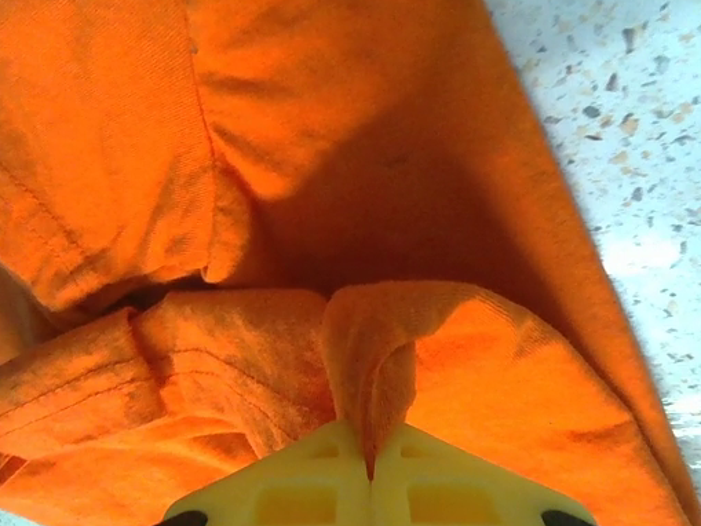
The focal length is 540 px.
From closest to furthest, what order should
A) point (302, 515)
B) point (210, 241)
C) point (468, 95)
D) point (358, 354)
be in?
point (302, 515), point (358, 354), point (468, 95), point (210, 241)

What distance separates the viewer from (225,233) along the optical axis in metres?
0.141

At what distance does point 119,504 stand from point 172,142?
0.459ft

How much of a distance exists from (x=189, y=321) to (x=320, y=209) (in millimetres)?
48

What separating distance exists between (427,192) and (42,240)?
4.54 inches

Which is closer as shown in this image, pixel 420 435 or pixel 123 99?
pixel 420 435

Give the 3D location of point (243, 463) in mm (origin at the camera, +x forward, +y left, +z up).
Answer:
(178, 35, -66)

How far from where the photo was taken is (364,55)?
0.383ft

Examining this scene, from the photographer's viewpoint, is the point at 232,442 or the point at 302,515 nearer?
the point at 302,515

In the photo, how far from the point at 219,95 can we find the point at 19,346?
0.472 ft

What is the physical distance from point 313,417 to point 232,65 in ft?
0.282

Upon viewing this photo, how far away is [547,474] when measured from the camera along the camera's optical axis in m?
0.153

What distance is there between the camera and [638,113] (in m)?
0.111

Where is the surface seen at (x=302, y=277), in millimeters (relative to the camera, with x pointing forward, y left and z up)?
(149, 13, -4)

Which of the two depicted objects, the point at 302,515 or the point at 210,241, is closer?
the point at 302,515

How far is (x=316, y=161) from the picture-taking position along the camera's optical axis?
131 mm

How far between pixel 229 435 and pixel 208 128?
97 millimetres

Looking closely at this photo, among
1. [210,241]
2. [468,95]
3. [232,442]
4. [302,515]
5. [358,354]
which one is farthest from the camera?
[232,442]

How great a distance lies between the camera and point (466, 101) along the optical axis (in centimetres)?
11.7

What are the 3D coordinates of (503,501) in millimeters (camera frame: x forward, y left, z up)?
(65, -19, -29)

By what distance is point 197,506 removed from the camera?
0.214 feet

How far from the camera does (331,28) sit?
0.115 metres

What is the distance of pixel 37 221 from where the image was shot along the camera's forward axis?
160 millimetres
